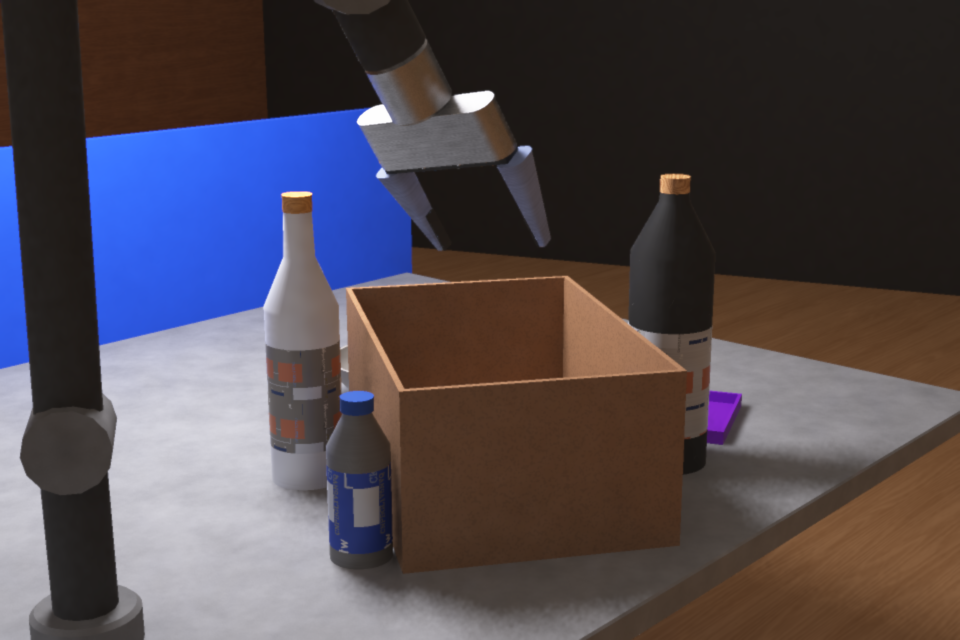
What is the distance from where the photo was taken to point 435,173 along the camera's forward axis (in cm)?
525.9

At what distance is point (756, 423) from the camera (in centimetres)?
152.0

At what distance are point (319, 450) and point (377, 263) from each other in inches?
36.65

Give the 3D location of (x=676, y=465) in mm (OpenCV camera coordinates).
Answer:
(179, 133, 1176)

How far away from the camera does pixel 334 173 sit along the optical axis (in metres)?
2.11

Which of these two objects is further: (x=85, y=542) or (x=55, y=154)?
(x=85, y=542)

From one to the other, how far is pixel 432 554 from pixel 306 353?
0.26m

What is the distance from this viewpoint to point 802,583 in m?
2.43

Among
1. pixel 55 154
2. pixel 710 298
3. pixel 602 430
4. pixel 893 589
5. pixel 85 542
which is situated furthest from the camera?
pixel 893 589

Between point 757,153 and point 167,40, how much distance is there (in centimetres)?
223.1

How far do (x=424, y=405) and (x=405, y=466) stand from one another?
57 mm

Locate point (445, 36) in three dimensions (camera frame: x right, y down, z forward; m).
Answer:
(-0.136, -1.119, 5.096)

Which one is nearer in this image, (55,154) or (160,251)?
(55,154)

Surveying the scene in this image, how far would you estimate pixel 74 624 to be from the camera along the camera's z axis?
0.99 metres

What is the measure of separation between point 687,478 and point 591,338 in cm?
18.4

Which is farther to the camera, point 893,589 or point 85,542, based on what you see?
point 893,589

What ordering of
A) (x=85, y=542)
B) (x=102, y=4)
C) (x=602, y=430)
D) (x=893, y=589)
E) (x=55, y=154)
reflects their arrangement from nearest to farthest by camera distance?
(x=55, y=154), (x=85, y=542), (x=602, y=430), (x=893, y=589), (x=102, y=4)

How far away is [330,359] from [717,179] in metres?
3.69

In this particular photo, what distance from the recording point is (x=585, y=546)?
1.18 metres

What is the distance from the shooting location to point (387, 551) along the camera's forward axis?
116.4cm

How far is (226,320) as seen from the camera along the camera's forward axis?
1973mm

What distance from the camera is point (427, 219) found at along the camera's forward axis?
40.21 inches

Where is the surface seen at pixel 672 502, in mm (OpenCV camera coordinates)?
(177, 167, 1185)
